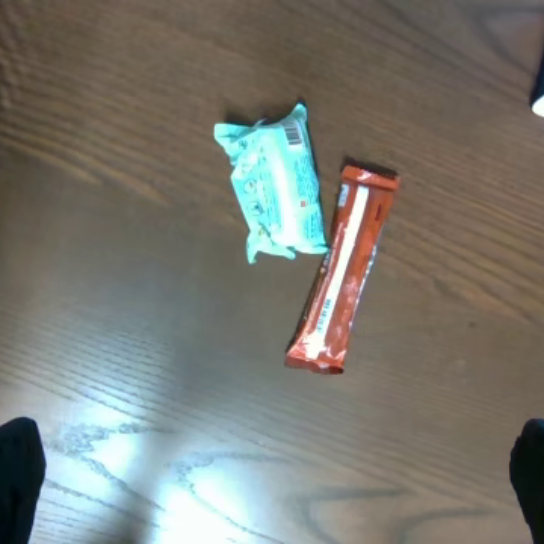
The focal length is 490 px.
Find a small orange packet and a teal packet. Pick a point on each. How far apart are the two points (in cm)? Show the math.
Small orange packet: at (367, 189), depth ≈ 41.7 cm
Teal packet: at (266, 148), depth ≈ 38.5 cm
Difference in the image plane ≈ 8.9 cm
Depth difference = 41.7 - 38.5 = 3.2 cm
Total distance = sqrt(difference in the image plane^2 + depth difference^2) = sqrt(8.9^2 + 3.2^2) = 9.5 cm
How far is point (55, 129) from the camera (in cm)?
40.4
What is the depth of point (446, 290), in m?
0.45
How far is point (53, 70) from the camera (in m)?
0.40
